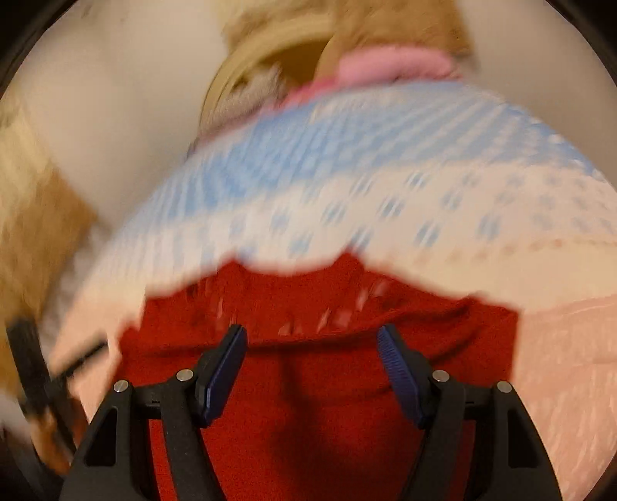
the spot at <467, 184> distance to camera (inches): 9.3
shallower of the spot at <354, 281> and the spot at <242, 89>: spot at <354, 281>
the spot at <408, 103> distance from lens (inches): 19.6
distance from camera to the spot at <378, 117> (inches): 18.8
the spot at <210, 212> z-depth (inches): 17.1
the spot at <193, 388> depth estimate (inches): 2.7
